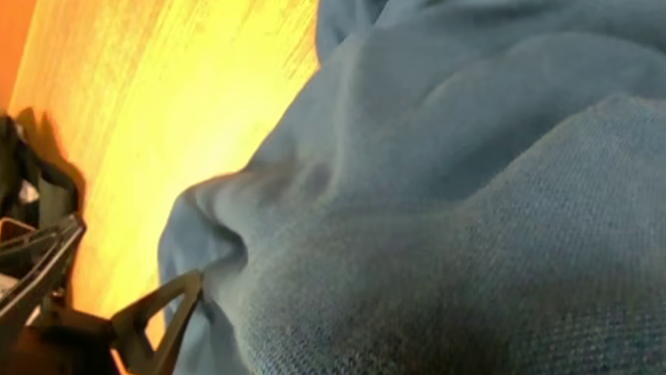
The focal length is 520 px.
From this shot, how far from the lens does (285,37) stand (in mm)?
385

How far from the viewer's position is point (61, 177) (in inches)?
25.07

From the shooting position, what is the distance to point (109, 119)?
1.867 ft

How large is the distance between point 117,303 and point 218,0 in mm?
374

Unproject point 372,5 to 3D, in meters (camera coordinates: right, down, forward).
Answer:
(0.023, -0.106, 0.301)

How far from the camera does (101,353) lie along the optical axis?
1.121ft

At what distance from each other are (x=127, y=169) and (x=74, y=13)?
0.195 meters

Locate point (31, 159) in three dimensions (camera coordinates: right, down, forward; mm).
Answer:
(-380, -36, 659)

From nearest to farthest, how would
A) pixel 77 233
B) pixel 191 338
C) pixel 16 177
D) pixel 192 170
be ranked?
pixel 77 233
pixel 191 338
pixel 192 170
pixel 16 177

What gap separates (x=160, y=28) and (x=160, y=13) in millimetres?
13

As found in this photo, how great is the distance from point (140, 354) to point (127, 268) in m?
0.263

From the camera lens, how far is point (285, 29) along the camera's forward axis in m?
0.384

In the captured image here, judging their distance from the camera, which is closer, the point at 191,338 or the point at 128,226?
the point at 191,338

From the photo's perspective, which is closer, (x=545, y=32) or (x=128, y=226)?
(x=545, y=32)

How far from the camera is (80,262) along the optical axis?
658 millimetres

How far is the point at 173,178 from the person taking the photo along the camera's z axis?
504 millimetres

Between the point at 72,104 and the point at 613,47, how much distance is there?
594 millimetres

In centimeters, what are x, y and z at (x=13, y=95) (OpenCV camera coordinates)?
(-44.7, -12.9, 73.1)

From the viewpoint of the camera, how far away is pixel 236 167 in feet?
1.448

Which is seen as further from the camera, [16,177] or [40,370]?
[16,177]

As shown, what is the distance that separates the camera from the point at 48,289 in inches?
10.26

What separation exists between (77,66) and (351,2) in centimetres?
42.3

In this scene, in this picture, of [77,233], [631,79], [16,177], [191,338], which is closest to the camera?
[631,79]
